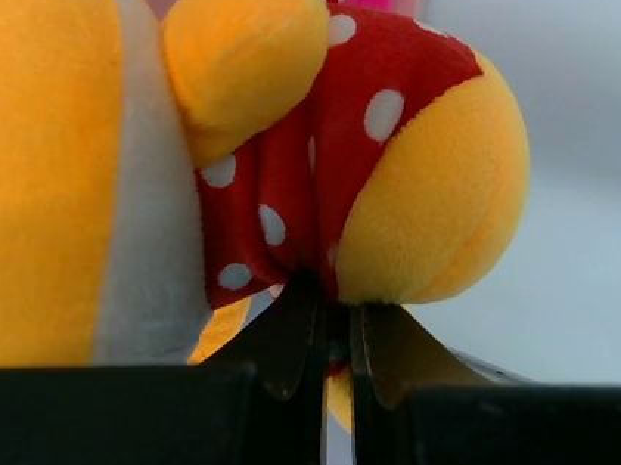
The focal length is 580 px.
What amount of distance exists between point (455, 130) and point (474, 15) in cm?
27.3

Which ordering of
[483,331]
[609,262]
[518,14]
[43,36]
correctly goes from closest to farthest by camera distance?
[43,36] < [518,14] < [609,262] < [483,331]

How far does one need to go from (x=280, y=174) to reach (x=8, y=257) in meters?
0.048

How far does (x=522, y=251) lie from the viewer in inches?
15.99

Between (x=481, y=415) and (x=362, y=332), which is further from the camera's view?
(x=362, y=332)

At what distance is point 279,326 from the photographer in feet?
0.315

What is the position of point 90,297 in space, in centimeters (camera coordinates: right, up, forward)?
(-3.2, -0.9, 8.7)

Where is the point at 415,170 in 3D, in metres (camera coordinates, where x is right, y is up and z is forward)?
(0.018, 0.011, 0.098)

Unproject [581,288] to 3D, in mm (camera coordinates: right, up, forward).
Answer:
(190, -39, 397)

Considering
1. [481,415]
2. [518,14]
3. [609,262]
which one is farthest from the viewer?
[609,262]

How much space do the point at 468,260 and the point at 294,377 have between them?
0.148 ft

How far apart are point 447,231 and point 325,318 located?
2.7 centimetres

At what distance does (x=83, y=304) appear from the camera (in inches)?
3.39

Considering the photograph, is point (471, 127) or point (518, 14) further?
point (518, 14)

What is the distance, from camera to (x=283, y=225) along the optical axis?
111 millimetres

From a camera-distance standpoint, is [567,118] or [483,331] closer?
[567,118]

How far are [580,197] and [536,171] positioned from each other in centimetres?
3.2

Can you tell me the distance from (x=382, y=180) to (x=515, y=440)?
2.76 inches

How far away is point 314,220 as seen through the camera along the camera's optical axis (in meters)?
0.110

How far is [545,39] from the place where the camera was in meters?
0.322

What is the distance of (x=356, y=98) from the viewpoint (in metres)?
0.099

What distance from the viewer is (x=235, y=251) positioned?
0.115m

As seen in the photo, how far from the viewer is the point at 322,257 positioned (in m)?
0.109
